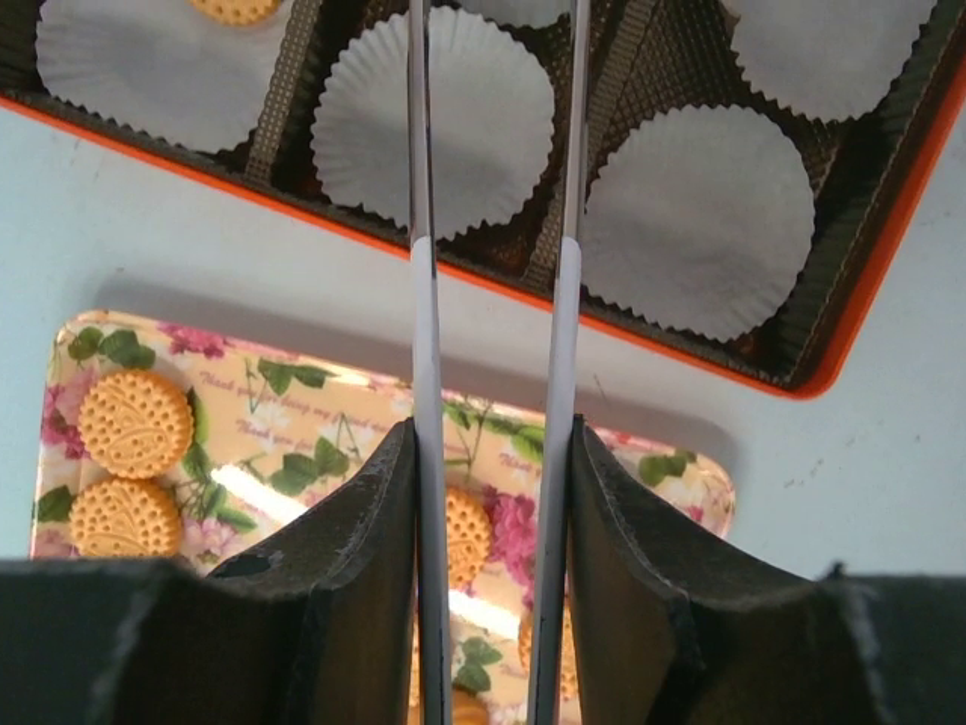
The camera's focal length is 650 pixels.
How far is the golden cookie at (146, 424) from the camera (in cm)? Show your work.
Real span ≈ 4.9 cm
Edge pixels: (79, 424), (192, 424)
Span in pixels = 192 - 79 = 113 px
Depth = focal length × real span / span in pixels = 650 × 4.9 / 113 = 28.2 cm
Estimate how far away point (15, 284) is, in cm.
28.1
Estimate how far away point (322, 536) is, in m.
0.08
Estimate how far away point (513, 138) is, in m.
0.25
